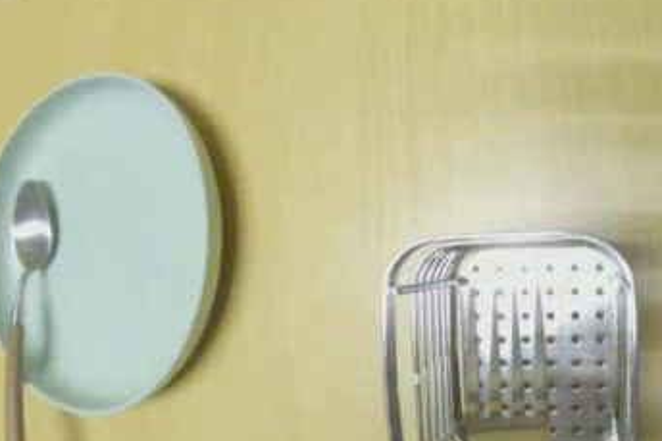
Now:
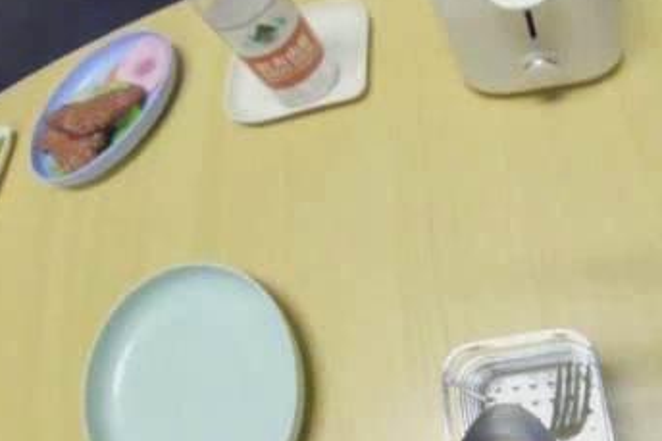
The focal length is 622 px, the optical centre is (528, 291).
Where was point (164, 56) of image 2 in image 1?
out of view
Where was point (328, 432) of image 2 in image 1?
[253, 290]
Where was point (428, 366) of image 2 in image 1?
[385, 205]
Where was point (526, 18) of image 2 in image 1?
out of view
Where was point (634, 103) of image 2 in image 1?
out of view
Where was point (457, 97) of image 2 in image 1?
out of view
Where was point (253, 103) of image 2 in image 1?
out of view
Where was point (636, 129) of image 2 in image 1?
out of view
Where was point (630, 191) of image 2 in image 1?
out of view
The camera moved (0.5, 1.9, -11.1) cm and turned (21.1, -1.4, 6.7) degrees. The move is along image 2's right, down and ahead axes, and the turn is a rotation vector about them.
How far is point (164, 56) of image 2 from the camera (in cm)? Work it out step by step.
Match in image 1: out of view, so can't triangulate
Depth by eye: about 51.5 cm
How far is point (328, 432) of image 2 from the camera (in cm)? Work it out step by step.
Match in image 1: (253, 290)
Lens distortion: too large to triangulate
Depth by eye: about 38.4 cm
